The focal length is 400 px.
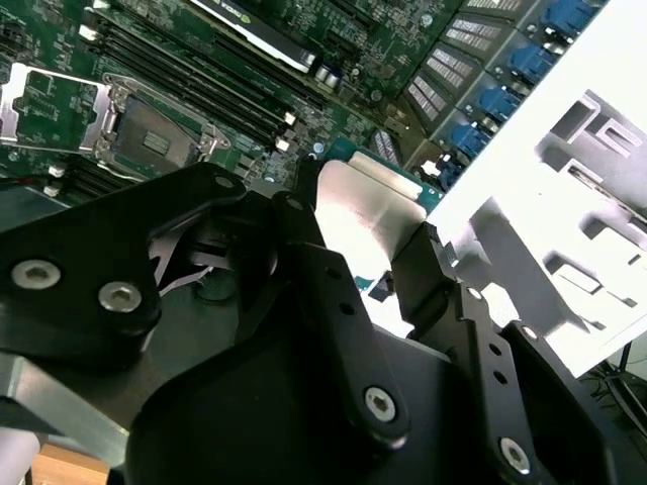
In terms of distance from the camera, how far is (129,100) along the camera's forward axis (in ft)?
0.97

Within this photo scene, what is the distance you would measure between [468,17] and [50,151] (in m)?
0.33

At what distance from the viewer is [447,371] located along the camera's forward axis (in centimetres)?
8.8

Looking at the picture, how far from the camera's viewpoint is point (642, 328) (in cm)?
43.6

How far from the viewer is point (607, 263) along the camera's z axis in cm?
38.2

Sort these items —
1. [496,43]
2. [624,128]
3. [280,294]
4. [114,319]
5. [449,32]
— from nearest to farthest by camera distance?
[114,319]
[280,294]
[496,43]
[449,32]
[624,128]

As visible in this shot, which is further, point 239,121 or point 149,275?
point 239,121

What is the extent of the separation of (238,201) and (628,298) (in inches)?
18.37

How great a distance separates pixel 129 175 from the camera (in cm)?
32.8

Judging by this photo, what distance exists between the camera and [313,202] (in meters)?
0.13

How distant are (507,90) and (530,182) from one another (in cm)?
19.0

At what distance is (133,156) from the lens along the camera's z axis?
31.9 centimetres

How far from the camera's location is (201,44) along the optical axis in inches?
10.93

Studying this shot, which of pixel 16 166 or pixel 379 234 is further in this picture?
pixel 16 166

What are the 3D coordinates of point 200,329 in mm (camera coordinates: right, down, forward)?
(-97, 71, 318)

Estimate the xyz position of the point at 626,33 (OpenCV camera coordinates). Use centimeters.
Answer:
(10.5, -7.2, 13.8)

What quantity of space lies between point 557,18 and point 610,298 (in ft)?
1.18

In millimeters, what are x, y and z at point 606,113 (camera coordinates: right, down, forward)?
(221, -99, 308)

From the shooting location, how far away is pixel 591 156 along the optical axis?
0.33 metres

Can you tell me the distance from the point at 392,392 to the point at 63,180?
1.137 ft

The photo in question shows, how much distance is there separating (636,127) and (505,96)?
21.9 centimetres

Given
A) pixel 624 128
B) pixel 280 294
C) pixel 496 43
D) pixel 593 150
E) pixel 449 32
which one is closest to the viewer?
pixel 280 294

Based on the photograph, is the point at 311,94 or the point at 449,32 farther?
the point at 311,94
